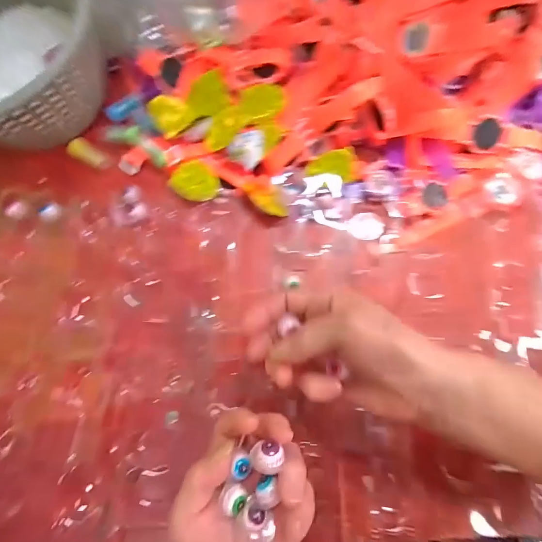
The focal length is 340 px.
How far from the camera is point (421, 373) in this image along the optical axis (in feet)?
0.644

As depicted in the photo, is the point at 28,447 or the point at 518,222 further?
the point at 518,222

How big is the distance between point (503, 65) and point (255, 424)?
41.0cm

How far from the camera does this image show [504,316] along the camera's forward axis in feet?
1.069

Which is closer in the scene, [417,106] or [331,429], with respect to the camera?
[331,429]

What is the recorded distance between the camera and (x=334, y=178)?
353 mm

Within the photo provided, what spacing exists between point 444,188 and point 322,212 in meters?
0.139

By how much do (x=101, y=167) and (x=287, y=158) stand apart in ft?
0.704

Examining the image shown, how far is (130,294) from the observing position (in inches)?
13.17

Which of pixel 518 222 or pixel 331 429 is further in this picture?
pixel 518 222

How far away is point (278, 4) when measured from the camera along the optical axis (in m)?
0.327

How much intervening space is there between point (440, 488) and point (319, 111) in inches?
14.29

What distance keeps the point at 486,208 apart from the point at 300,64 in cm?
24.5

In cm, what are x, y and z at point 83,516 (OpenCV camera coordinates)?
(-15.6, 20.5, 28.2)

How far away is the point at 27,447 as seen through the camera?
30.1 cm

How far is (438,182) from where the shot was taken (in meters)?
0.367

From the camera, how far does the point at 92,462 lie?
0.291 metres

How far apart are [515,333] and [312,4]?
0.370 meters

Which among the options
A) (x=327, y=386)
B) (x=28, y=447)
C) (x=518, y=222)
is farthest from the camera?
(x=518, y=222)

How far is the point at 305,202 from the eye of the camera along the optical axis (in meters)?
0.351

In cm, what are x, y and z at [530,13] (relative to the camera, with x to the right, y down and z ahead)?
(24.5, -24.3, 31.9)

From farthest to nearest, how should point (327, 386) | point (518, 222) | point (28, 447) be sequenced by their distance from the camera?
point (518, 222), point (28, 447), point (327, 386)

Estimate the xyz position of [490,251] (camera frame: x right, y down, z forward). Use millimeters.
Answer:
(223, -19, 343)
